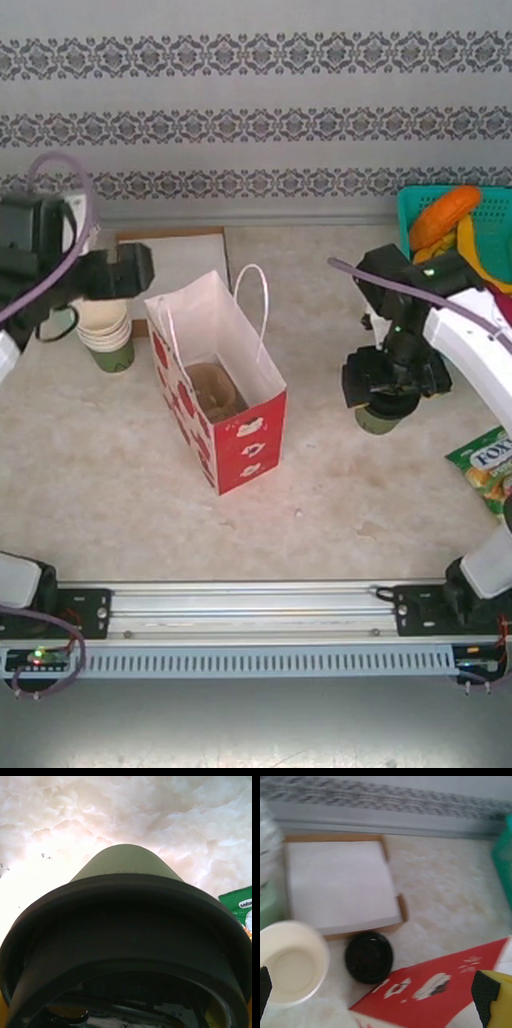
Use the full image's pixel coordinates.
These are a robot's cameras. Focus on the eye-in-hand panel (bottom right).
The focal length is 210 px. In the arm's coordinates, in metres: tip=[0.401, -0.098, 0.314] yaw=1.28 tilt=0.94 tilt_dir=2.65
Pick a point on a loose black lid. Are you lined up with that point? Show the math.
Loose black lid: at (368, 956)
Where the gripper would land if it went straight down: (323, 997)
Gap right in the image ~ 0.071 m
Gap up in the image ~ 0.069 m
Image right, in the arm's axes = (cos(yaw), sin(yaw)) = (cos(1.28), sin(1.28)) = (0.287, 0.958)
Image up, in the arm's axes = (-sin(yaw), cos(yaw)) = (-0.958, 0.287)
Move = gap right * image right + gap up * image up = 0.071 * (0.287, 0.958) + 0.069 * (-0.958, 0.287) = (-0.046, 0.088) m
New position = tip + move = (0.401, -0.098) + (-0.046, 0.088) = (0.355, -0.010) m
Length of the move = sqrt((-0.046)**2 + 0.088**2) = 0.099 m
Lined up (within 0.02 m)? 0.099 >= 0.02, so no
